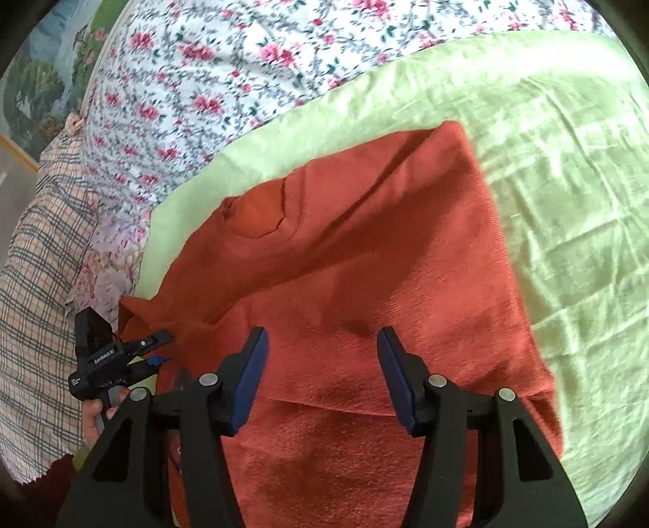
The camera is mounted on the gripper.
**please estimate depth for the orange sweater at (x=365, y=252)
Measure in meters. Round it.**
0.18 meters

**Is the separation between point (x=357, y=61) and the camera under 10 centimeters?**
nope

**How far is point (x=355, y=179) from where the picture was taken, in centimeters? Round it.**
21 centimeters

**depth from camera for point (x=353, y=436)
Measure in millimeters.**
139 millimeters

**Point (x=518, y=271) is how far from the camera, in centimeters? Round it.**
12 centimeters

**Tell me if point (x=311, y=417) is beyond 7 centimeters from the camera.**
yep

